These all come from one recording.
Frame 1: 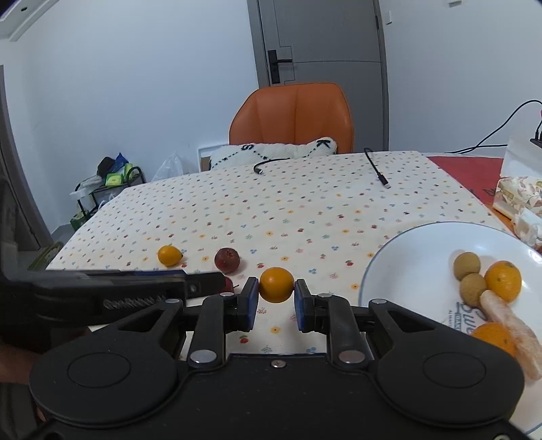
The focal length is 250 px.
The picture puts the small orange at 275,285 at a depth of 13 cm.
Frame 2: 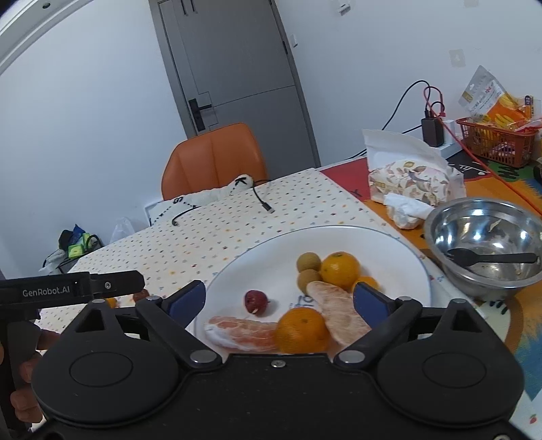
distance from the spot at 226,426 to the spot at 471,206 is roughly 29 cm
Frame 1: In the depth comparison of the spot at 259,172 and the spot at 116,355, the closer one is the spot at 116,355.
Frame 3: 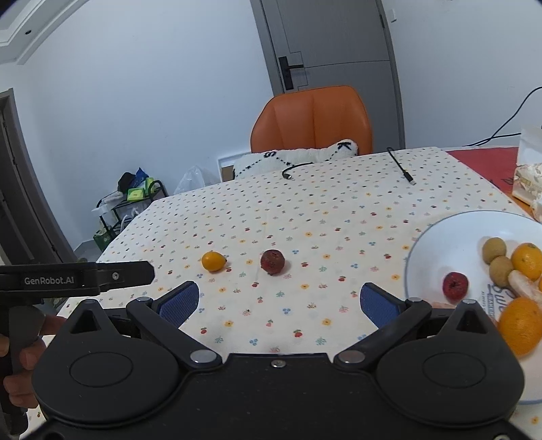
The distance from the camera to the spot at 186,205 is 50 cm.
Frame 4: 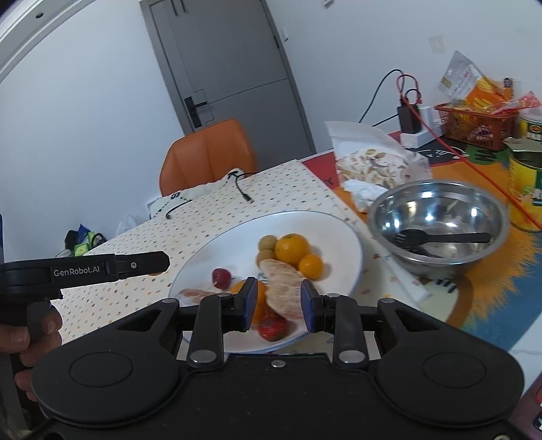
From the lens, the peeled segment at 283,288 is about 21 cm away.
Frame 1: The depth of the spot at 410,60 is 106 cm.
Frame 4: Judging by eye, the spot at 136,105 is 145 cm from the camera.
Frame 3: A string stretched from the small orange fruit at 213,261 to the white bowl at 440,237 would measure 24 cm.
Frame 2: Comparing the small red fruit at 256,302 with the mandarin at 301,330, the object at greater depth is the small red fruit.
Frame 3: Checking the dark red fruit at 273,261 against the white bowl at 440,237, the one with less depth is the white bowl.
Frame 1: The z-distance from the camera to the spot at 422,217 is 29 cm.
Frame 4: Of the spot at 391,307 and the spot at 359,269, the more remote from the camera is the spot at 359,269.
